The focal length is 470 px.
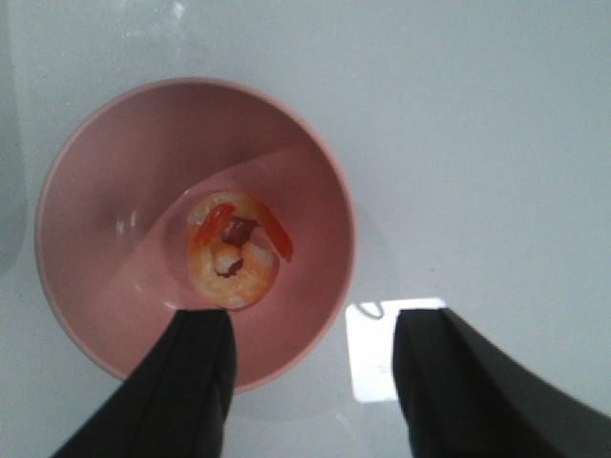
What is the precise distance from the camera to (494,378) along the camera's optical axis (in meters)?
0.079

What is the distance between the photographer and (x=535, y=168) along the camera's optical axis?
0.258 m

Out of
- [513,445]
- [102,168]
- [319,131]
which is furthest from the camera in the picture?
[319,131]

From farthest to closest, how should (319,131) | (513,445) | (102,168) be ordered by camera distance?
(319,131)
(102,168)
(513,445)

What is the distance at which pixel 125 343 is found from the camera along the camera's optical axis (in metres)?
0.213

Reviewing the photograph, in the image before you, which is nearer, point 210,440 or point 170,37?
point 210,440

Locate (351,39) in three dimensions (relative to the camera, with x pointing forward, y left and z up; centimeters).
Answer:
(25.9, -2.7, 9.8)

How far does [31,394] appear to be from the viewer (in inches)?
10.21

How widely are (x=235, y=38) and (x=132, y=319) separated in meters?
0.156

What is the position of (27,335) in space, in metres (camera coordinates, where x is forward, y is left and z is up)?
(0.259, 0.150, -0.064)

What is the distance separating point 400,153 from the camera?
258 millimetres

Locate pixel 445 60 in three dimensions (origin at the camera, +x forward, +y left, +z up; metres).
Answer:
(0.259, -0.078, 0.086)

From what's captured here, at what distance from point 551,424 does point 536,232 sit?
0.210 meters

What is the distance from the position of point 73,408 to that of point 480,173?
0.843ft

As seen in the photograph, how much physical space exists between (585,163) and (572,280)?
2.50 inches

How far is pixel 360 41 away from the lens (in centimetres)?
25.9

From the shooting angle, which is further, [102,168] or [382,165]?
[382,165]

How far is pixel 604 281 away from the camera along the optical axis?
25.7cm

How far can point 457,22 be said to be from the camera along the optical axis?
26.0cm

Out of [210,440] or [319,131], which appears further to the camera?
[319,131]

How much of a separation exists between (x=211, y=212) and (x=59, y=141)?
97 millimetres

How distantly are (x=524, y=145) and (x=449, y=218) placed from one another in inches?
2.25

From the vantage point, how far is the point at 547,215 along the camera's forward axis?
0.257 metres
